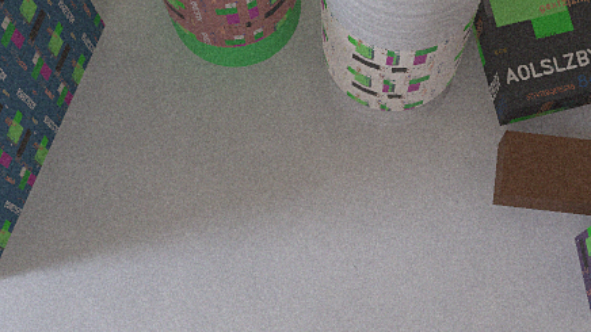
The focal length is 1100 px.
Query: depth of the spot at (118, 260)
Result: It's roughly 712mm from the lens.
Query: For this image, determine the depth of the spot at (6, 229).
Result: 706mm, roughly.
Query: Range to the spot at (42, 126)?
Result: Around 703mm.
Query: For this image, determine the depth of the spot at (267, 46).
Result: Maybe 717mm.
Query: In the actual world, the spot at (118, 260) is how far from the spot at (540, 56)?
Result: It's about 300mm.
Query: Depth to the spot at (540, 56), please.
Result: I'd estimate 693mm.
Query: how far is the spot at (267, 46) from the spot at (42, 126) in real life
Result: About 151mm.
